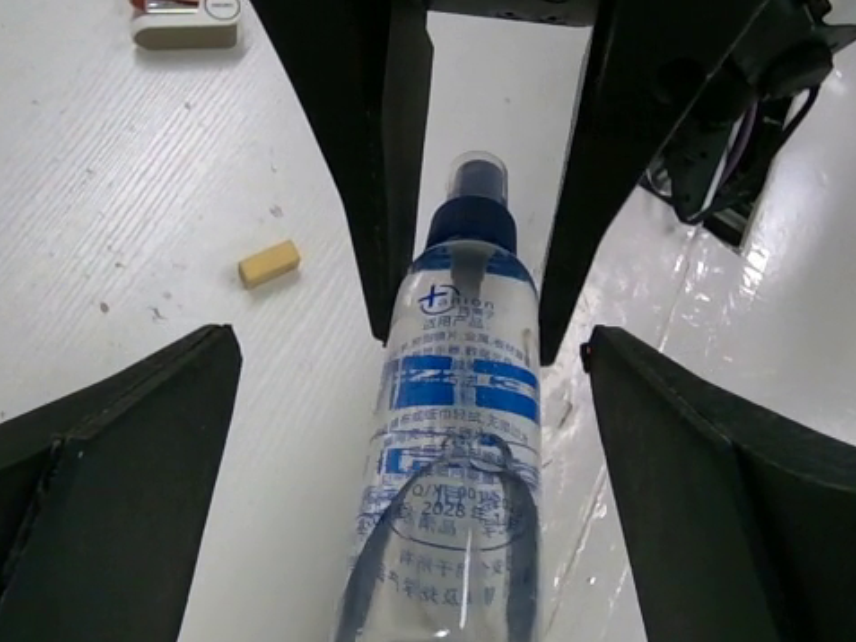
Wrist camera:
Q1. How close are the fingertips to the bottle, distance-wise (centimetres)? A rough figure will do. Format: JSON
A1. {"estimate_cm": 6}

